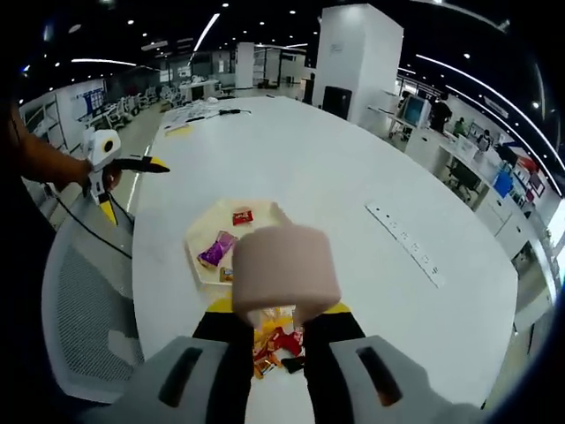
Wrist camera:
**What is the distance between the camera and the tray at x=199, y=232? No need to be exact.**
35 centimeters

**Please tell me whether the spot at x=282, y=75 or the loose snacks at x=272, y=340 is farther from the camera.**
the spot at x=282, y=75

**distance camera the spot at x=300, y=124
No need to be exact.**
92 centimeters

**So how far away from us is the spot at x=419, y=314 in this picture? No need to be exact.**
25 centimeters

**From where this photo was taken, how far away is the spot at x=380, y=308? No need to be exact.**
27 centimeters

